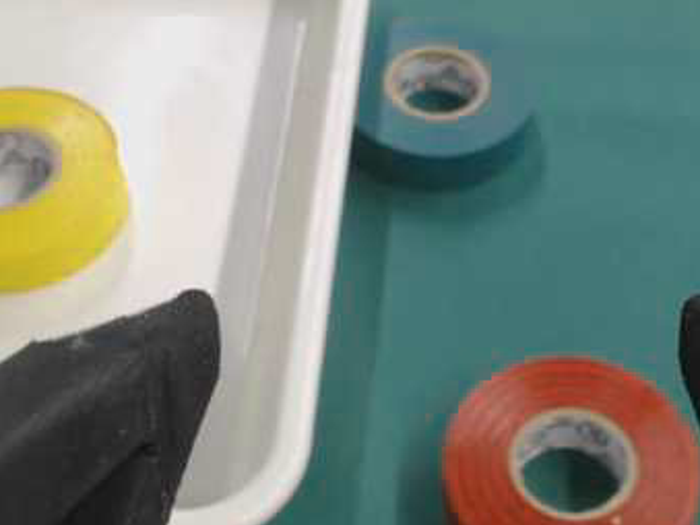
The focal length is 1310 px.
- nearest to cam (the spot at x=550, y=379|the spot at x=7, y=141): spot at x=550, y=379
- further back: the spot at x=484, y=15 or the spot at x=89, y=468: spot at x=484, y=15
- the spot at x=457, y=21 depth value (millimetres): 514
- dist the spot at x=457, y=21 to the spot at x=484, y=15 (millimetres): 11
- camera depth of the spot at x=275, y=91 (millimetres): 490
